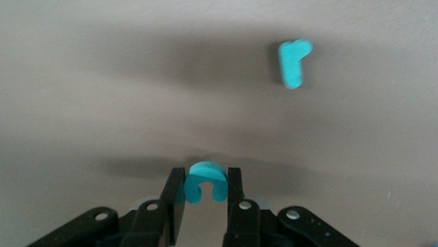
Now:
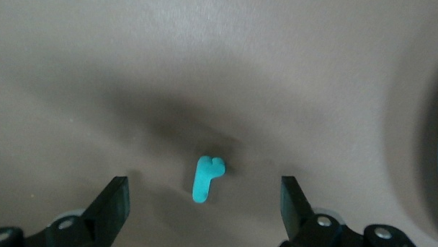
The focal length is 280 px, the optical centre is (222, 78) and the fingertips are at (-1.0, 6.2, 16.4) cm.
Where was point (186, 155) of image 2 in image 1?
[264, 55]
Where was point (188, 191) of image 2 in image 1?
[279, 82]
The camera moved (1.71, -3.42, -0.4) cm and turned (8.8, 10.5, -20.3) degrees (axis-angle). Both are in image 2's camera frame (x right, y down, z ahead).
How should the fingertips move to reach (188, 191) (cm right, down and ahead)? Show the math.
Same point in image 1: (279, 82)
Lens distortion: small
With the camera's turn undone = (279, 82) rotated by (-8.8, -10.5, 20.3) degrees = (216, 135)
Shift in y = 135 - 191 = -56 px
Pixels from centre = 135 - 78 = 57 px
Depth = (focal length * move down - pixels from centre * move ahead) / shift = (280 * (-3.42) - 57 * (-0.4)) / (-56) = (-957.6 - (-22.8)) / (-56) = -934.8 / (-56) = 16.7 cm
Right of the camera = (x - centre x) * depth / focal length = (188 - 222) * 16.7 / 280 = -2.0 cm
Down from the camera = (y - centre y) * depth / focal length = (191 - 78) * 16.7 / 280 = 6.7 cm
Offset = (right, down, depth) - fingertips = (-2.0, 6.7, 16.7) - (-1.0, 6.2, 16.4) = (-1.0, 0.5, 0.3) cm
If I closed now, would that point be between the fingertips? yes
